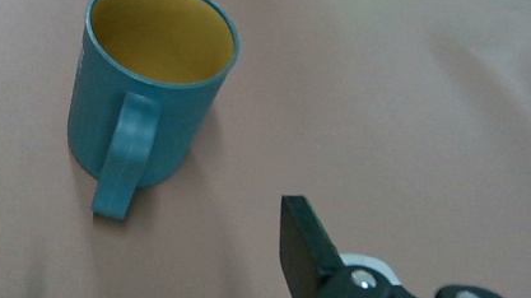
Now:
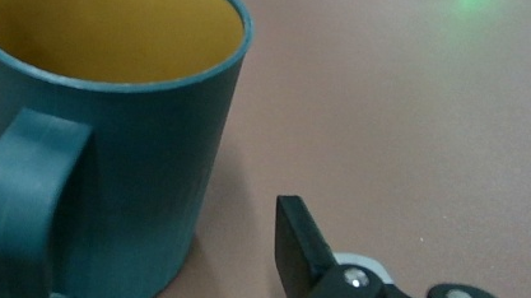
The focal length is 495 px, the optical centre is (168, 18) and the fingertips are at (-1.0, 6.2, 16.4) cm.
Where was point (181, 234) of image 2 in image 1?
[184, 148]
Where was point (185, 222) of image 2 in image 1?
[191, 142]
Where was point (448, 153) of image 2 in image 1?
[346, 92]
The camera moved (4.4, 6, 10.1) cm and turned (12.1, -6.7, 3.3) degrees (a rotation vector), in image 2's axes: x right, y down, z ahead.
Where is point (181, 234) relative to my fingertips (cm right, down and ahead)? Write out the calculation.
Same point in image 1: (184, 148)
Lens distortion: small
Without the rotation = (184, 148) rotated by (-12.1, 6.7, -3.3) degrees = (258, 268)
Shift in x = 258 - 181 = 77 px
Pixels from centre = 258 - 168 = 90 px
Depth = (focal length * move right - pixels from centre * move ahead) / shift = (495 * 4.4 - 90 * 10.1) / 77 = (2178 - 909) / 77 = 1269 / 77 = 16.5 cm
Right of the camera = (x - centre x) * depth / focal length = (181 - 168) * 16.5 / 495 = 0.4 cm
Down from the camera = (y - centre y) * depth / focal length = (234 - 18) * 16.5 / 495 = 7.2 cm
From the fingertips = (right, down, depth) - fingertips = (0.4, 7.2, 16.5) - (-1.0, 6.2, 16.4) = (1.4, 1.0, 0.1) cm
Is that point where the fingertips would close? maybe
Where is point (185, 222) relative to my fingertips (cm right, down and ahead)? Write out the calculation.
Same point in image 1: (191, 142)
Lens distortion: small
Without the rotation = (191, 142) rotated by (-12.1, 6.7, -3.3) degrees = (265, 260)
Shift in x = 265 - 185 = 80 px
Pixels from centre = 265 - 168 = 97 px
Depth = (focal length * move right - pixels from centre * move ahead) / shift = (495 * 4.4 - 97 * 10.1) / 80 = (2178 - 979.7) / 80 = 1198.3 / 80 = 15.0 cm
Right of the camera = (x - centre x) * depth / focal length = (185 - 168) * 15.0 / 495 = 0.5 cm
Down from the camera = (y - centre y) * depth / focal length = (222 - 18) * 15.0 / 495 = 6.2 cm
From the fingertips = (right, down, depth) - fingertips = (0.5, 6.2, 15.0) - (-1.0, 6.2, 16.4) = (1.5, 0.0, -1.4) cm
Is that point where the fingertips would close? yes
